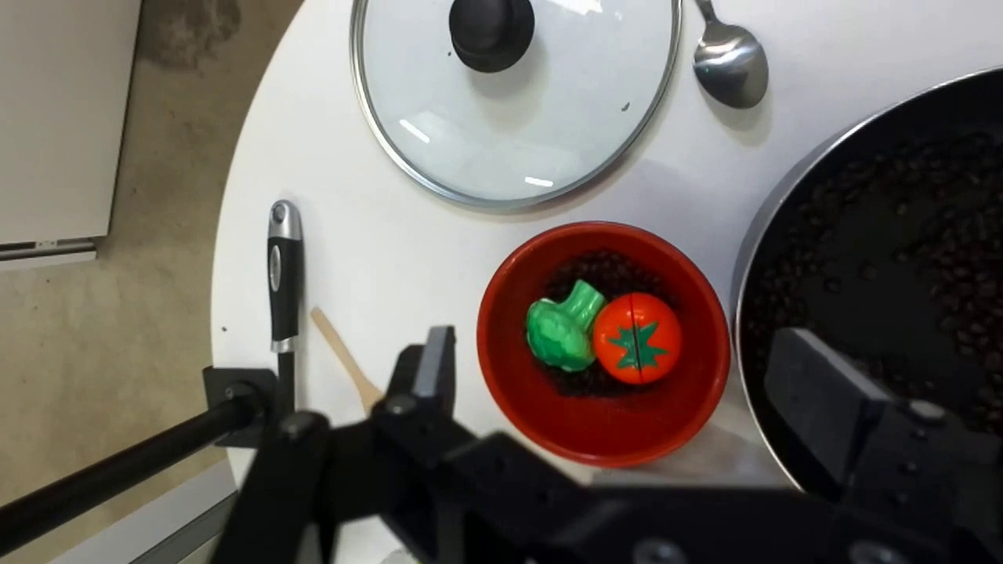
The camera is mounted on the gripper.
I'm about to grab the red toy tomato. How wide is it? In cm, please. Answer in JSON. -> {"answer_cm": 5.4}
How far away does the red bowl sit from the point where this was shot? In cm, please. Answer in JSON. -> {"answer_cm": 38.0}
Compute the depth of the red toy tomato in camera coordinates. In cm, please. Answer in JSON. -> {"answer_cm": 35.8}
